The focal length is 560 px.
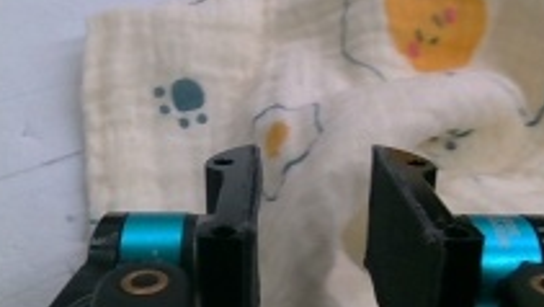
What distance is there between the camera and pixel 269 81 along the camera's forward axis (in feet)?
0.56

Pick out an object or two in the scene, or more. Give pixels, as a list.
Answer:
- cloth [511, 78]

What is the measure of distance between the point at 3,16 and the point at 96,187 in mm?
71

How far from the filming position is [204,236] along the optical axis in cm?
7.4

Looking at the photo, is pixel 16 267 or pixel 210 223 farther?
pixel 16 267

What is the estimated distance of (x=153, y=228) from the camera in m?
0.08

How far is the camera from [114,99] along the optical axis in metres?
0.17

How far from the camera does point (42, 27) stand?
18.2 cm

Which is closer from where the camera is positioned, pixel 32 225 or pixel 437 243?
pixel 437 243

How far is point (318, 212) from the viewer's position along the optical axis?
4.90 inches

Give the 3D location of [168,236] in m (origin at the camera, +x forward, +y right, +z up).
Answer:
(0.080, -0.015, -0.012)

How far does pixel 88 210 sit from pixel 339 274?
7.1cm

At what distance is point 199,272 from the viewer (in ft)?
0.25

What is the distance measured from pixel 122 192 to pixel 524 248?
107 millimetres

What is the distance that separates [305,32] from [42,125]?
3.42 inches

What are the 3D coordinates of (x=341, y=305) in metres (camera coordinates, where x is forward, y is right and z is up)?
(0.118, 0.015, -0.032)

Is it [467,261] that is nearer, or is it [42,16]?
[467,261]

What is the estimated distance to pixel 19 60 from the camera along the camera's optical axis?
0.17m
